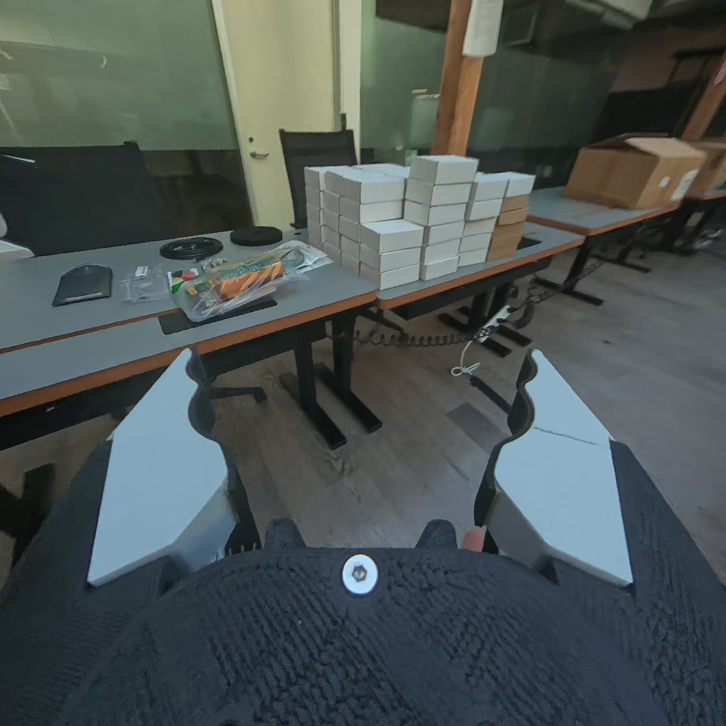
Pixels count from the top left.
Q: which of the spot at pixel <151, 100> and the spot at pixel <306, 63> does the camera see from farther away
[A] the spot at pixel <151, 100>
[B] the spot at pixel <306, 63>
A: B
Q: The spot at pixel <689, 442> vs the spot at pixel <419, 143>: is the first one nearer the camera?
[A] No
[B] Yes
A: B
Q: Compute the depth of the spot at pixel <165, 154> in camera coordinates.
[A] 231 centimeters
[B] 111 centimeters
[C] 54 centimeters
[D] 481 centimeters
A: A
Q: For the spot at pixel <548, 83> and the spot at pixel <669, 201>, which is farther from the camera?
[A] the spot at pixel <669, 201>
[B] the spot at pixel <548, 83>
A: B
